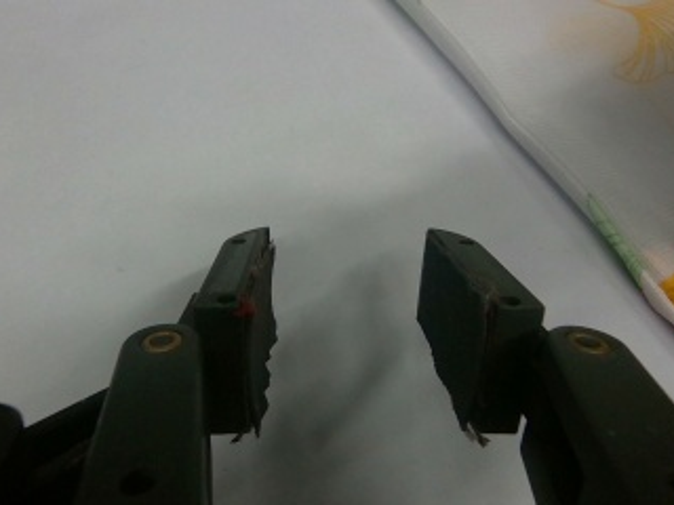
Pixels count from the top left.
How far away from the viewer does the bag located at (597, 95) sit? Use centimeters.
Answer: 16.3
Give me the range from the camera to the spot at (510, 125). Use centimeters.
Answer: 15.4
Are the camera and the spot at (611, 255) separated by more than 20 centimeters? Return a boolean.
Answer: False
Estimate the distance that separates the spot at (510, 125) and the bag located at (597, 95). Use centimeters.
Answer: 3.6
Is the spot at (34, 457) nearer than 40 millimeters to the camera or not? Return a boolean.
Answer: False
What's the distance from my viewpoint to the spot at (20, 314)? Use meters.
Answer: 0.117
